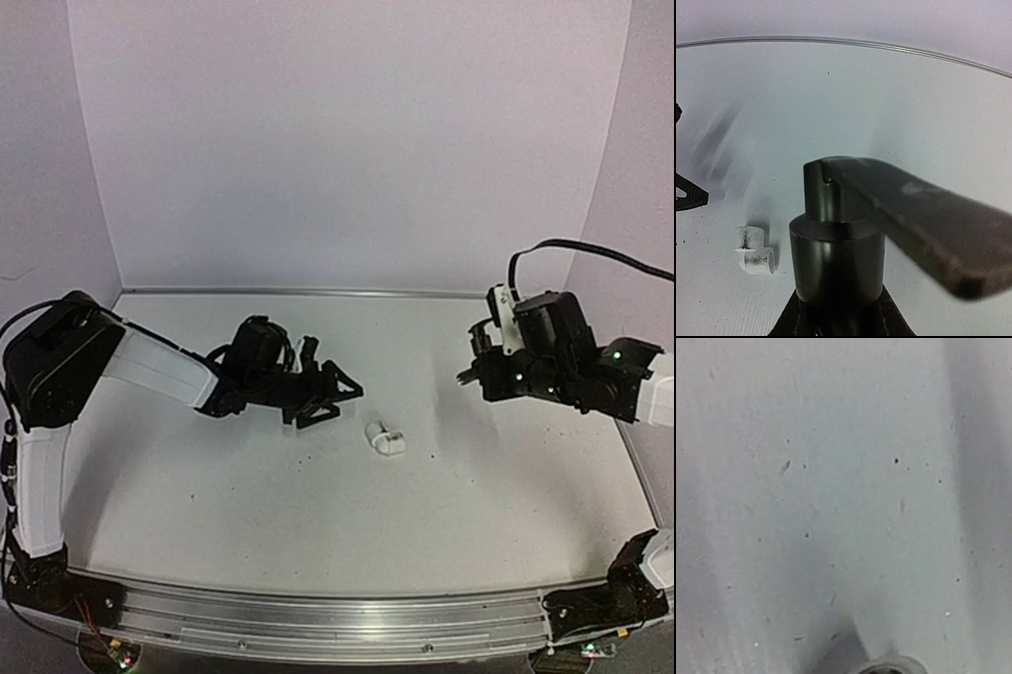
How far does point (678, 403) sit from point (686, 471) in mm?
19

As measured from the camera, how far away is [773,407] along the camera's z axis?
0.159 m

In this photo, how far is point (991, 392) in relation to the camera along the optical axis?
291 millimetres

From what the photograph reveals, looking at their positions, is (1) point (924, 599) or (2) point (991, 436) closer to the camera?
(1) point (924, 599)

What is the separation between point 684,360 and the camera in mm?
134

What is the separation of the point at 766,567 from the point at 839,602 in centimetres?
3.7

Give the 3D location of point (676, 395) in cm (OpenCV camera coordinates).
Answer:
(-4.8, -3.1, 13.2)

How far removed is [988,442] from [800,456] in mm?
153

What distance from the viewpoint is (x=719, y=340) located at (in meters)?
0.143

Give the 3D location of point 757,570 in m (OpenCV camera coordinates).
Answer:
(-0.027, 0.020, 0.150)

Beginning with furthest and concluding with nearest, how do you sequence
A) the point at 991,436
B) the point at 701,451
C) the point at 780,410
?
the point at 991,436
the point at 780,410
the point at 701,451

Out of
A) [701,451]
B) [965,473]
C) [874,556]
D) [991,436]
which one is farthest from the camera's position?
[991,436]

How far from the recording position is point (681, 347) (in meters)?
0.133

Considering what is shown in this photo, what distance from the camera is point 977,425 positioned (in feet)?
0.902

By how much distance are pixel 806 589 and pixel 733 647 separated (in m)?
0.035

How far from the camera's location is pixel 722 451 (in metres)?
0.144

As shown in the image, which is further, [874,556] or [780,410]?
[874,556]

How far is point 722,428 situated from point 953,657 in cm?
16.5

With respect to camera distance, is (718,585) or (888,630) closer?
(718,585)

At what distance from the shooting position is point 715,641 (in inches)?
5.36

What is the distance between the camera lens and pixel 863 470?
0.633 feet

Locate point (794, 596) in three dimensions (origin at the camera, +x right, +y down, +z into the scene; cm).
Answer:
(-1.7, 3.0, 16.2)

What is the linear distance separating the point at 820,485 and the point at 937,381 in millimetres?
103
